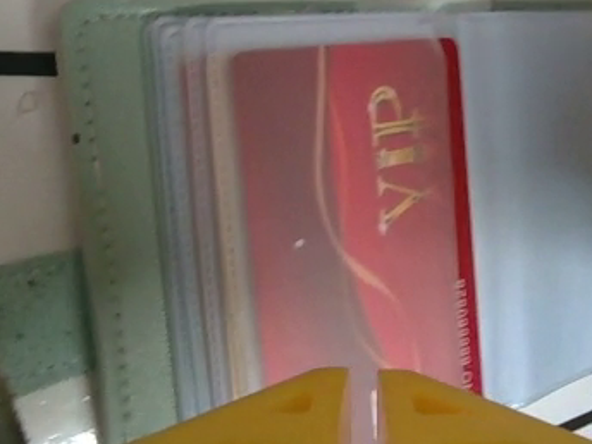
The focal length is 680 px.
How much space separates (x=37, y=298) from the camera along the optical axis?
0.374 feet

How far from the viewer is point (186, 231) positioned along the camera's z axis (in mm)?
121

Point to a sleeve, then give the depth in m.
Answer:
[341,217], 0.135 m

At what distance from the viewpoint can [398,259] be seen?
0.142 meters

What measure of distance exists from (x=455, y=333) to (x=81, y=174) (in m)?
0.087

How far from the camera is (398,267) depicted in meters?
0.142

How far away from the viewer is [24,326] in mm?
114

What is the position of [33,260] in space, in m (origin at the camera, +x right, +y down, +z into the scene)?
(-0.042, 0.006, 0.115)

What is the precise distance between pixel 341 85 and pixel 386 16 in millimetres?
20

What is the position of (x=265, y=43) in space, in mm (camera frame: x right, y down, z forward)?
(-5, -33, 123)

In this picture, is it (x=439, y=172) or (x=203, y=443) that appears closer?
(x=203, y=443)

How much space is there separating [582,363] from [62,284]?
13.9 centimetres

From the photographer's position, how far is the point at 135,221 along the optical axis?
0.385ft

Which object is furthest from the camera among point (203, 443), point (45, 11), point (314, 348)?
point (314, 348)

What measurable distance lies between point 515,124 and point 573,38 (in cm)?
3.3

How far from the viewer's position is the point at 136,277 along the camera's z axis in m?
0.119

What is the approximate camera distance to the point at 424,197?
0.143 metres
